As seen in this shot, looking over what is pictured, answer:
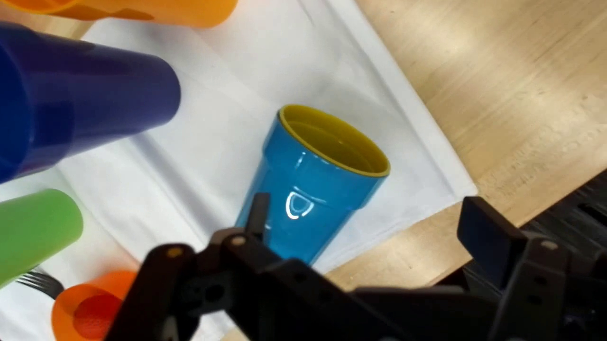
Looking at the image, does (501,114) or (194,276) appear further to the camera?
(501,114)

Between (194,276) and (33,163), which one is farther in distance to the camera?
(33,163)

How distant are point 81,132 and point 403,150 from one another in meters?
0.23

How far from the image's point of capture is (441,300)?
0.297 ft

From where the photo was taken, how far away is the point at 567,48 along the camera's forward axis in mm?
237

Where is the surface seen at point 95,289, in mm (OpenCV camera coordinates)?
(-205, 117, 342)

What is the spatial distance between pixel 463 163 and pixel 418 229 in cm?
6.7

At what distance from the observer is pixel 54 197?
0.36m

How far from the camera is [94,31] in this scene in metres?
0.31

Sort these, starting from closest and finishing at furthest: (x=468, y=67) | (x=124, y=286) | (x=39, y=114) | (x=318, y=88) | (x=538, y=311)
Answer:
(x=538, y=311) < (x=39, y=114) < (x=468, y=67) < (x=318, y=88) < (x=124, y=286)

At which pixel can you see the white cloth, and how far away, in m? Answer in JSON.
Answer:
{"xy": [227, 94], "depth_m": 0.303}

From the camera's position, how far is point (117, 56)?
0.811ft

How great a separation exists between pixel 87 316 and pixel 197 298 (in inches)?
13.10

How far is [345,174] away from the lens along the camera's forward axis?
0.20m

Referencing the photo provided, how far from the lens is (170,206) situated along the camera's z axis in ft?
1.14

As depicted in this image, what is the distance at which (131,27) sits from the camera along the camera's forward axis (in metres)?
0.30

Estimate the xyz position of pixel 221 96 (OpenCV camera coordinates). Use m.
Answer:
(-0.072, -0.065, 0.305)

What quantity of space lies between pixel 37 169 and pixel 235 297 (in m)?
0.16

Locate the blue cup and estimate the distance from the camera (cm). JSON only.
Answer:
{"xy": [311, 189], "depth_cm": 20.5}
